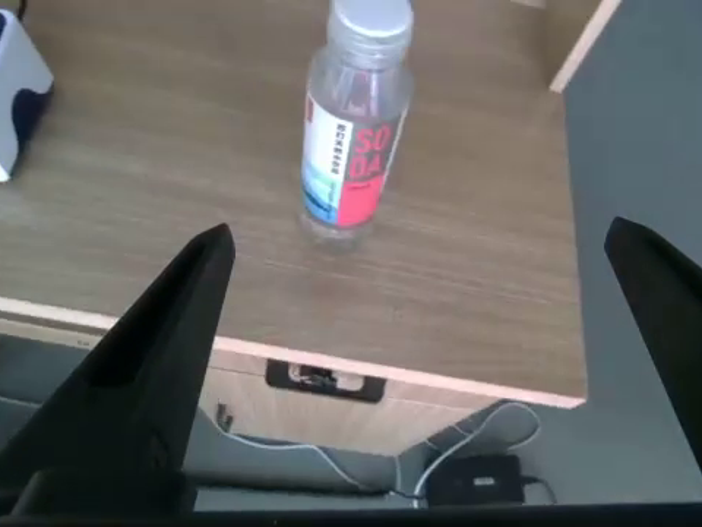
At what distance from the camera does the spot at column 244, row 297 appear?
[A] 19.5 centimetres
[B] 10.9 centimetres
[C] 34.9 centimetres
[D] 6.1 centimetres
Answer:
[C]
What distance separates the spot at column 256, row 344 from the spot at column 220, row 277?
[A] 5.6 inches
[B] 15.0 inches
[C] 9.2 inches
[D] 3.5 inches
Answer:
[C]
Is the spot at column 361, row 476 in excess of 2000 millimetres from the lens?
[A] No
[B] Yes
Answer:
[A]
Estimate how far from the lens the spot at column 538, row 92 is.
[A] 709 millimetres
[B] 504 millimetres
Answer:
[B]
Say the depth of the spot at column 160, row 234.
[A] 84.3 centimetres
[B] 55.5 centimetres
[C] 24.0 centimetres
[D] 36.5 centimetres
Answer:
[D]
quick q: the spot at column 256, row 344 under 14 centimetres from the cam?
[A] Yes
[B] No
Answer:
[B]
